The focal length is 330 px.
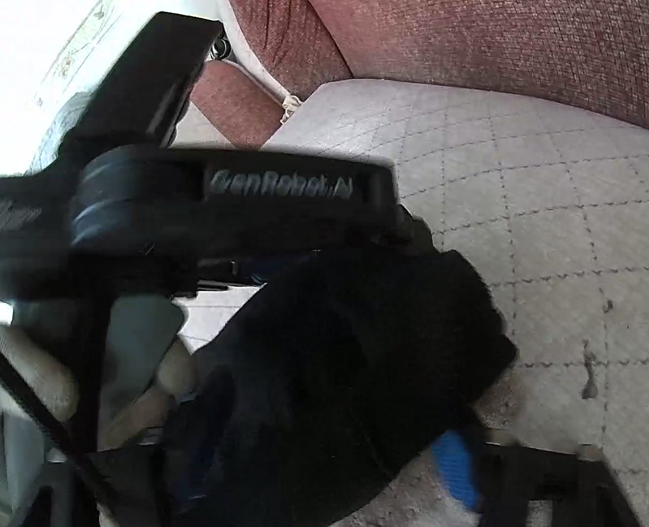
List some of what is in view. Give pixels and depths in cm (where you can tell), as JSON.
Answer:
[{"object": "armrest", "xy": [273, 18], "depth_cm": 47.8}, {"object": "pale quilted seat cushion", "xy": [597, 235], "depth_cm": 11.6}, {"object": "black pants", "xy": [354, 359]}]

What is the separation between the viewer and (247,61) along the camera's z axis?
0.554 metres

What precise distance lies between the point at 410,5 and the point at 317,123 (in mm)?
217

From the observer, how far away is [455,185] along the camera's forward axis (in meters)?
0.196

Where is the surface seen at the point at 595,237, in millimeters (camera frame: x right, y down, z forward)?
(124, -14, 116)

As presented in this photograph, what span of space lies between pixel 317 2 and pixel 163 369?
566 millimetres

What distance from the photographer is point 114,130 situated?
0.284 ft

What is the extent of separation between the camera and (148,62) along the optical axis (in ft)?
0.316

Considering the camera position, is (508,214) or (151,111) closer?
(151,111)

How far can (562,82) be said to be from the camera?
15.7 centimetres

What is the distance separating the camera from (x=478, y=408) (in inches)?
4.46

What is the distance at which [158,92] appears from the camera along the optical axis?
9.8 centimetres

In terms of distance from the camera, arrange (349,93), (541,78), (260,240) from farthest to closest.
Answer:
1. (349,93)
2. (541,78)
3. (260,240)

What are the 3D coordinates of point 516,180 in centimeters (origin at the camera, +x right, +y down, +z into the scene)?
(10.9, -4.9, 16.4)

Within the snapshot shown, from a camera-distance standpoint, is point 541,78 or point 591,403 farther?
point 541,78

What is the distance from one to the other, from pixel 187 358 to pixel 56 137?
81.8 centimetres

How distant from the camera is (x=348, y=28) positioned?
416 millimetres

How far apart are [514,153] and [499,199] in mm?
40
